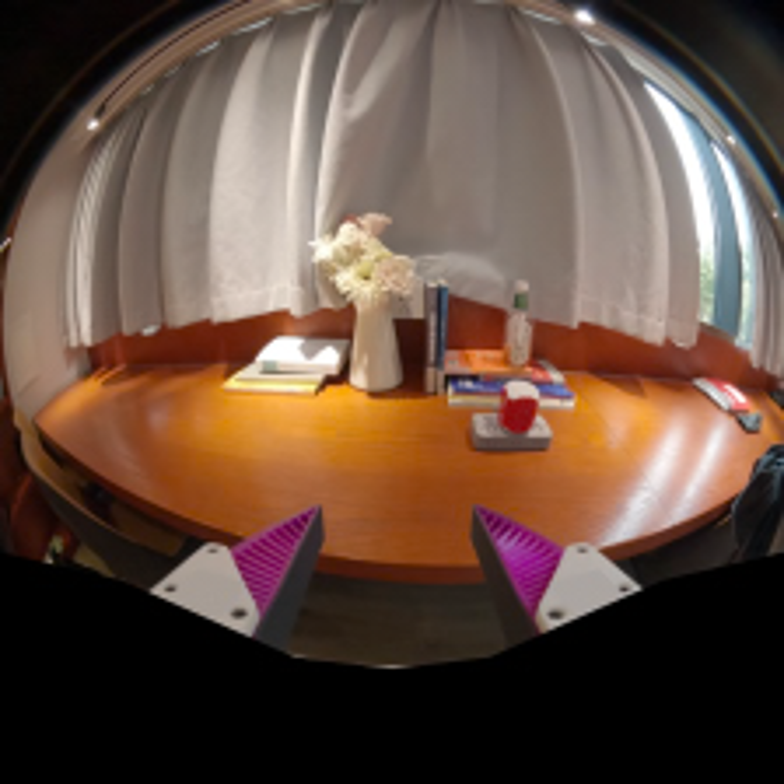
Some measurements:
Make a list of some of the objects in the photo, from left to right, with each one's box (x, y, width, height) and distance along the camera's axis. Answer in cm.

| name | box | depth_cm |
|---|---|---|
| book | [231, 364, 95, 18] | 76.7 |
| book | [256, 336, 94, 38] | 75.2 |
| white flower bouquet | [312, 214, 101, 90] | 57.2 |
| white vase | [350, 298, 52, 94] | 67.5 |
| book | [444, 350, 120, 35] | 71.9 |
| book | [448, 378, 130, 32] | 62.6 |
| book | [452, 374, 122, 25] | 65.8 |
| gray box | [472, 413, 81, 39] | 48.1 |
| red cup | [497, 382, 42, 52] | 45.7 |
| white bottle | [504, 280, 28, 88] | 62.3 |

